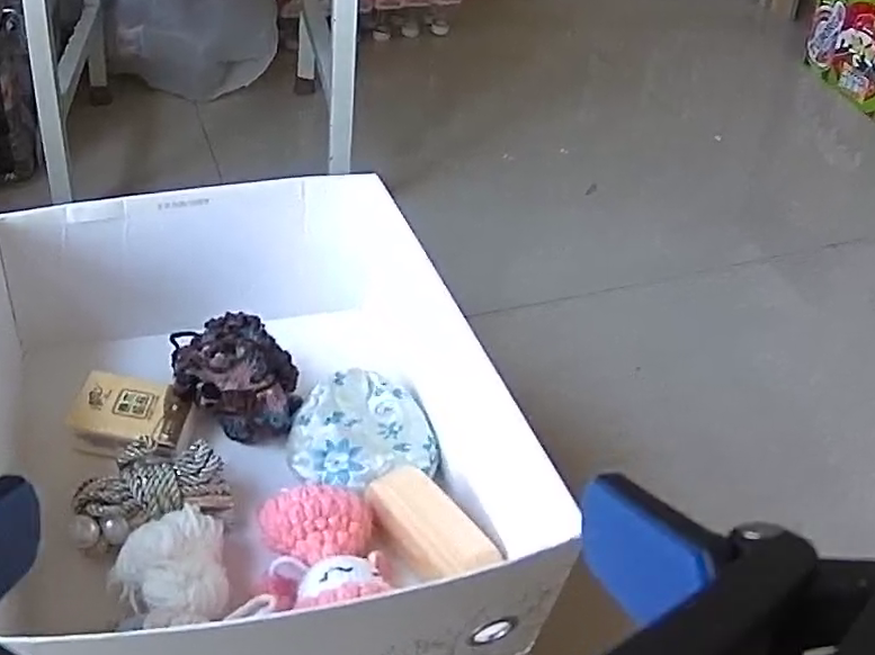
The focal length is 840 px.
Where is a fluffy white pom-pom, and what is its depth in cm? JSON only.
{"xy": [175, 559], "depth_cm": 40.0}
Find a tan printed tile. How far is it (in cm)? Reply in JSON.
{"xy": [119, 404], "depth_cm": 50.3}
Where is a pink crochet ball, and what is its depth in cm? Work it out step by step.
Pixel: (314, 520)
Endpoints: (258, 533), (373, 514)
Apparent size = sqrt((373 - 258)^2 + (533 - 514)^2) = 117 px
Actual size ≈ 6.2 cm
Distance from the camera = focal length * actual size / apparent size = 840 * 6.2 / 117 = 44.5 cm
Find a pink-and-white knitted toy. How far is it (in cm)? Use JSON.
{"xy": [332, 581], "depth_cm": 38.5}
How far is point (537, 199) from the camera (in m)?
1.071
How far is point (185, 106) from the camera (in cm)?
126.5
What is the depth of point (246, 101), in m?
1.278
